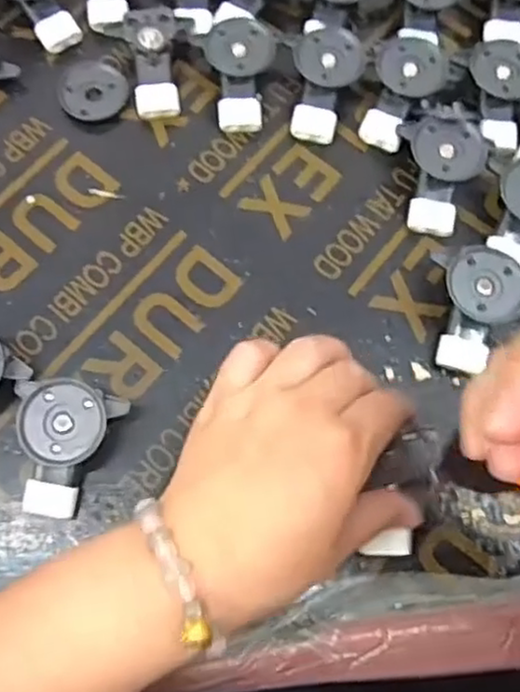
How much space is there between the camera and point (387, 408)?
30.8cm

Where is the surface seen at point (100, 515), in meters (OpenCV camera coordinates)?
(-0.084, 0.088, 0.349)

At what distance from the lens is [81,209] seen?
1.307 ft

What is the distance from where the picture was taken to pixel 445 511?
0.366m

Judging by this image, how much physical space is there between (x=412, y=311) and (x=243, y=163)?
137 millimetres

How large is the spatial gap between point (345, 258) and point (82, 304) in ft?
0.515

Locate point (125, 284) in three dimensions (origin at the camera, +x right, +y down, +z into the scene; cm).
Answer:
(-7.9, -3.6, 38.7)

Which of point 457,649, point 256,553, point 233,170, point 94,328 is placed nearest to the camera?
point 256,553

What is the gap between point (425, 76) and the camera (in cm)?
41.7

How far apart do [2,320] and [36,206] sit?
0.075 m

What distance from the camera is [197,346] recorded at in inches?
14.93

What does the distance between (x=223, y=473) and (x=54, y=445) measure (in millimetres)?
103

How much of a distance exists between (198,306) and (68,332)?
0.075 metres

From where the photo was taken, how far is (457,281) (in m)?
0.375

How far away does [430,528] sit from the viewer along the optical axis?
0.362 meters

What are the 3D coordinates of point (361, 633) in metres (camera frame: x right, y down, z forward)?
(0.048, 0.138, 0.334)

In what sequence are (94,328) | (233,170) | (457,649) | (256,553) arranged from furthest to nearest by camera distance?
(233,170) > (94,328) > (457,649) > (256,553)

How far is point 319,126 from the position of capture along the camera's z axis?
1.377 feet

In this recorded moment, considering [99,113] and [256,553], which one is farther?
[99,113]

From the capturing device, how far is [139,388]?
14.54 inches

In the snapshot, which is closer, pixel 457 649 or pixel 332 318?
pixel 457 649

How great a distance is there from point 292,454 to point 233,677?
13.0cm
